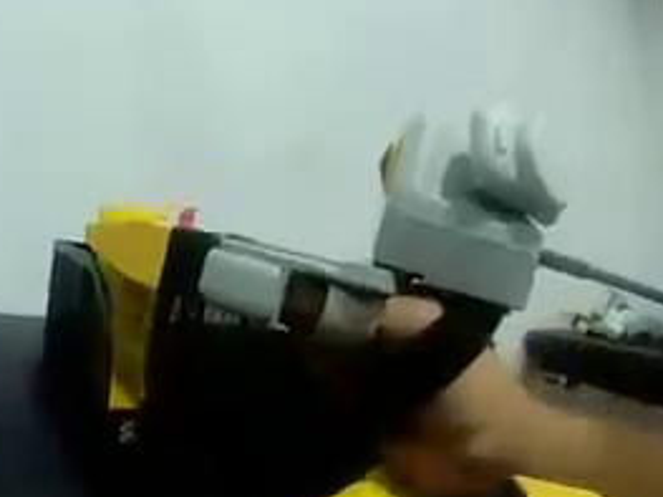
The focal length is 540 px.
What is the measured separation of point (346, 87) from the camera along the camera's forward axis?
806 millimetres

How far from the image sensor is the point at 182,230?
0.665 feet

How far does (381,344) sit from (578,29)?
1.56 metres

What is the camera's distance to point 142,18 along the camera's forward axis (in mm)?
579

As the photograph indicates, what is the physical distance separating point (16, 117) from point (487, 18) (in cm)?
96.9

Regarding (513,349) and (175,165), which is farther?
(513,349)

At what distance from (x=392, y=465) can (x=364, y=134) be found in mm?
680

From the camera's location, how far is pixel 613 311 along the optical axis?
1447mm

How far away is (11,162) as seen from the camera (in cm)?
49.2

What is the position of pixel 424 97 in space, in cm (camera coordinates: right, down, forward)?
(17.5, -26.9, 93.1)

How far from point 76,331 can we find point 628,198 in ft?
6.25

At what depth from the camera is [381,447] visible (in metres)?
0.22

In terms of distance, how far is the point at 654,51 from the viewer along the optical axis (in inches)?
73.32

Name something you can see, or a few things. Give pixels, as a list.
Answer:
- black mesh holder (84, 394)

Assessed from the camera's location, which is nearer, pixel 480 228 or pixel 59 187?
pixel 480 228

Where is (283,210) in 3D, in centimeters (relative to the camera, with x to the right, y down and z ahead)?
(-6.7, -5.3, 74.6)

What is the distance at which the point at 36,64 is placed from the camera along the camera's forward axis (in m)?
0.50

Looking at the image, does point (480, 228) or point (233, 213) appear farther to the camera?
point (233, 213)
